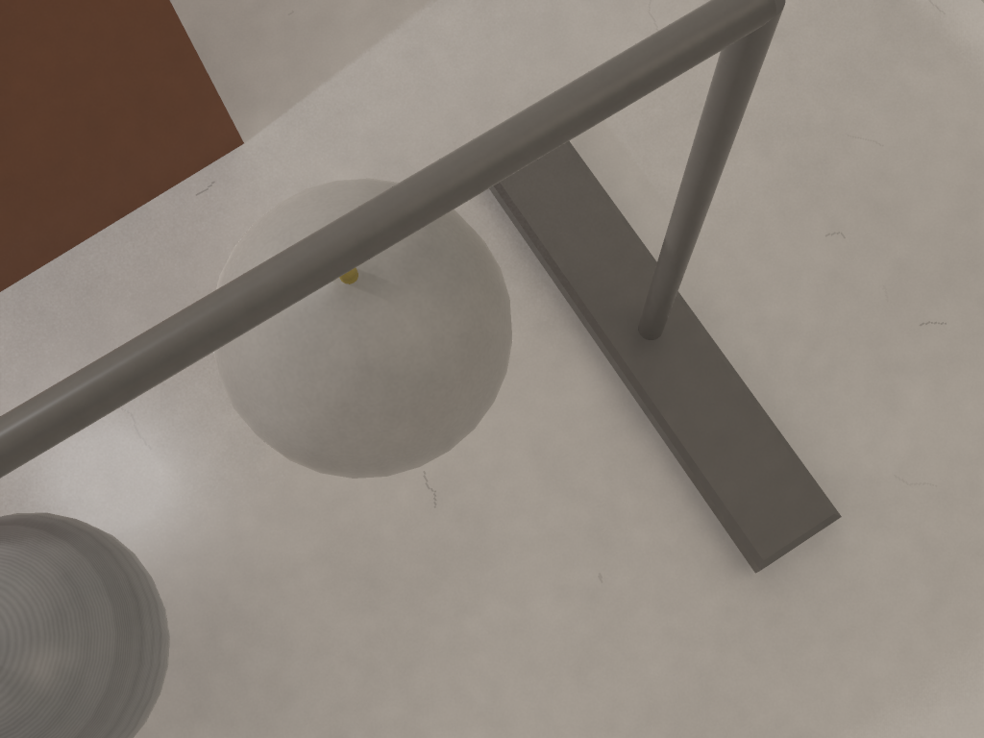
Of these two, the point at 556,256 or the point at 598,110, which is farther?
the point at 556,256

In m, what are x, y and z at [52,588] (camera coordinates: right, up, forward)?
(-0.097, -0.049, 0.250)

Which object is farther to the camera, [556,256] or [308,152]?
[308,152]

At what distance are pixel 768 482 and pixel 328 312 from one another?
0.196 m

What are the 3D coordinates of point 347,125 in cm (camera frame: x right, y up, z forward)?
(-5.0, 8.5, 39.4)

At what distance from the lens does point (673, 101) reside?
1.287 ft

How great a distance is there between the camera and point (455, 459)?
360mm

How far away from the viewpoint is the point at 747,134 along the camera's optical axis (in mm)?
388

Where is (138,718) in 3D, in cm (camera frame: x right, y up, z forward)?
(-8.3, -8.2, 26.5)

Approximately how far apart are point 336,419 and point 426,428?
0.053 ft

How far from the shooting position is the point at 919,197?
1.245 feet

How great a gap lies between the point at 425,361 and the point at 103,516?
207mm

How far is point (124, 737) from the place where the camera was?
0.263 m

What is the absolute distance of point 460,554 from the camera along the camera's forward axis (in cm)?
35.2

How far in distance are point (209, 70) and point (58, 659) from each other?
0.230 meters

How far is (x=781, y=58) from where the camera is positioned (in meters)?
0.395

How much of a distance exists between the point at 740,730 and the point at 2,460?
0.241 meters

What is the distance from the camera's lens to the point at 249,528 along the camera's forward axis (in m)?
0.356

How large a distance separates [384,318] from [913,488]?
0.744ft

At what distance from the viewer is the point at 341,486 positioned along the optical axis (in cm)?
35.9

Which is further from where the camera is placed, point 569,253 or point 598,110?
point 569,253

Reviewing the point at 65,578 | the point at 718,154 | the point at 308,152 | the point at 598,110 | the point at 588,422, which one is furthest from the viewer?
the point at 308,152

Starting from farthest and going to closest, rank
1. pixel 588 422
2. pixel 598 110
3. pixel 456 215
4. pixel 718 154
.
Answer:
pixel 588 422
pixel 718 154
pixel 456 215
pixel 598 110
